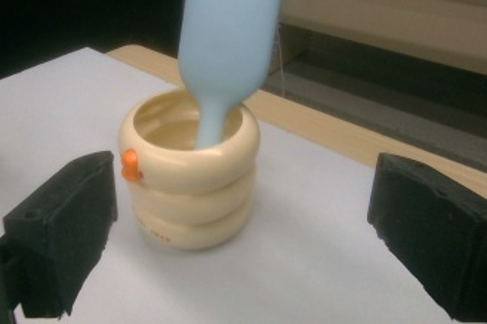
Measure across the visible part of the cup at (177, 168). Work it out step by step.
Real size ≈ 9.6 cm
Opposite edges: (121, 162), (254, 177)
Apparent size = sqrt((254 - 121)^2 + (177 - 162)^2) = 134 px
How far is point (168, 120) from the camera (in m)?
0.275
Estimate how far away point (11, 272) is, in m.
0.060
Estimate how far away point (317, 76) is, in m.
1.952
